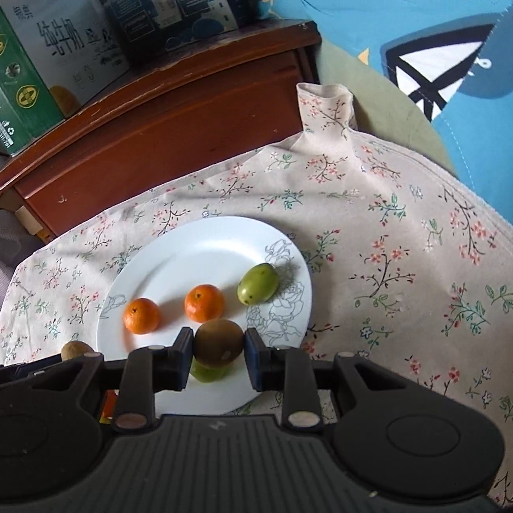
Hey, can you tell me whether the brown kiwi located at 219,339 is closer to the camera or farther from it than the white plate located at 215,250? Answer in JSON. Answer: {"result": "closer"}
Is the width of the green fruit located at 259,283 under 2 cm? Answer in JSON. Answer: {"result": false}
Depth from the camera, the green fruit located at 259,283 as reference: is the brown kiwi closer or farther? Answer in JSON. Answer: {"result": "closer"}
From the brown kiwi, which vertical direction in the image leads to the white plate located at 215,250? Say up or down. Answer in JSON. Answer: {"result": "up"}
